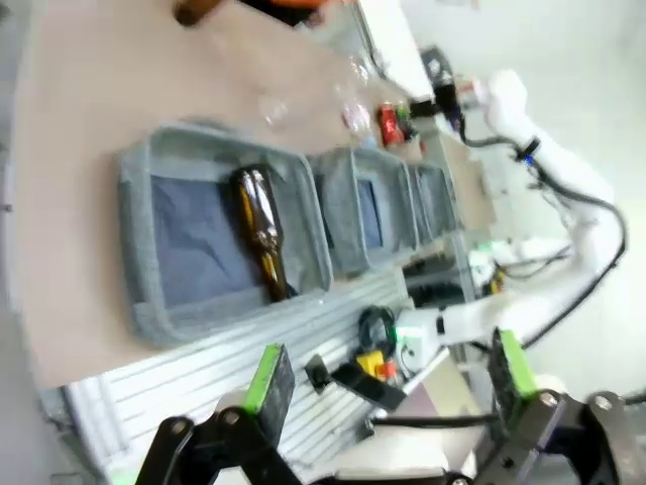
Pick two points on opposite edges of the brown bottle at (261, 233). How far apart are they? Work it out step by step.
True span ≈ 4.8 cm
Edge pixels: (247, 237), (280, 229)
Span in pixels = sqrt((280 - 247)^2 + (237 - 229)^2) = 34 px
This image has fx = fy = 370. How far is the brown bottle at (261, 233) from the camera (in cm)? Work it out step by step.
Depth = focal length * true span / span in pixels = 370 * 4.8 / 34 = 52.2 cm
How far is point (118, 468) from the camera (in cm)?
39.7
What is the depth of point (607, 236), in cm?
67.9
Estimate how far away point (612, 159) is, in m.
2.566
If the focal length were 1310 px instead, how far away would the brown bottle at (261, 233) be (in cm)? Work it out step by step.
Depth = focal length * true span / span in pixels = 1310 * 4.8 / 34 = 184.9 cm
